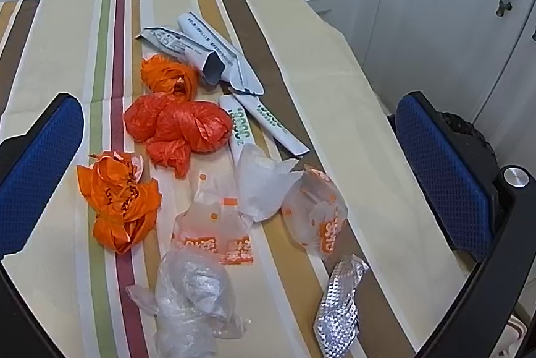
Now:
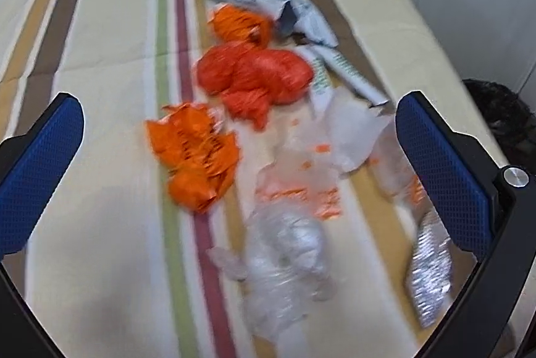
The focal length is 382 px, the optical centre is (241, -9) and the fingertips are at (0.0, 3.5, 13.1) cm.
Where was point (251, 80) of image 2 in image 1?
[171, 132]
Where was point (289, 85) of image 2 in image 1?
[205, 137]
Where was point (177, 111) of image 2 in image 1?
[100, 160]
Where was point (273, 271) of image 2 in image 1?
[179, 311]
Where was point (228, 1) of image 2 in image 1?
[160, 49]
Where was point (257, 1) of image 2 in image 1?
[185, 51]
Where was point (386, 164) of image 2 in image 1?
[300, 215]
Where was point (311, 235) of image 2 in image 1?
[210, 283]
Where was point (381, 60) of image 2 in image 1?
[307, 109]
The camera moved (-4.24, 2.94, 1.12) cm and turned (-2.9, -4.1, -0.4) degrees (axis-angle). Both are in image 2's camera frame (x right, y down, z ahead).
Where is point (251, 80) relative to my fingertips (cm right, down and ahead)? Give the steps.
Match in image 1: (171, 132)
Lens distortion: too large to triangulate
Depth ≈ 27.6 cm
Right of the camera = (x − centre x) × depth ÷ focal length = (251 − 241) × 27.6 ÷ 382 = 0.7 cm
Down from the camera = (y − centre y) × depth ÷ focal length = (80 − (-9)) × 27.6 ÷ 382 = 6.4 cm
Offset = (right, down, depth) − fingertips = (0.7, 6.4, 27.6) − (0.0, 3.5, 13.1) = (0.7, 2.9, 14.5) cm
Is that point where the fingertips would close? no
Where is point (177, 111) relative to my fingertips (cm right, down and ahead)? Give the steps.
Match in image 1: (100, 160)
Lens distortion: too large to triangulate
Depth ≈ 23.9 cm
Right of the camera ≈ -4.2 cm
Down from the camera ≈ 7.8 cm
Offset = (right, down, depth) − fingertips = (-4.2, 7.8, 23.9) − (0.0, 3.5, 13.1) = (-4.2, 4.3, 10.8) cm
Is that point where the fingertips would close? no
